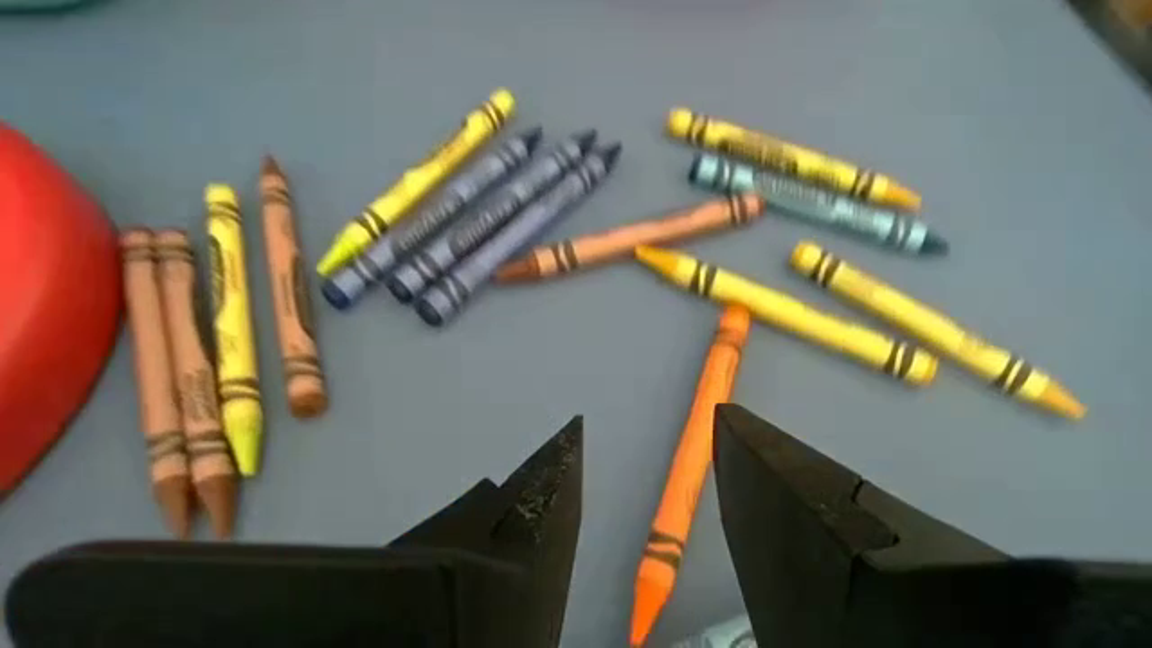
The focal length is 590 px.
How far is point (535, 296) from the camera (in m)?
0.173
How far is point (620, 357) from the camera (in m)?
0.165
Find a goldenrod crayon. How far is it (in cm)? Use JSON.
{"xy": [893, 357], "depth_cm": 16.7}
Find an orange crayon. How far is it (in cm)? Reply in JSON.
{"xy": [717, 377], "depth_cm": 15.7}
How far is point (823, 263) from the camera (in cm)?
18.0
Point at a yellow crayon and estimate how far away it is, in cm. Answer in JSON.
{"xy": [490, 116], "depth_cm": 20.1}
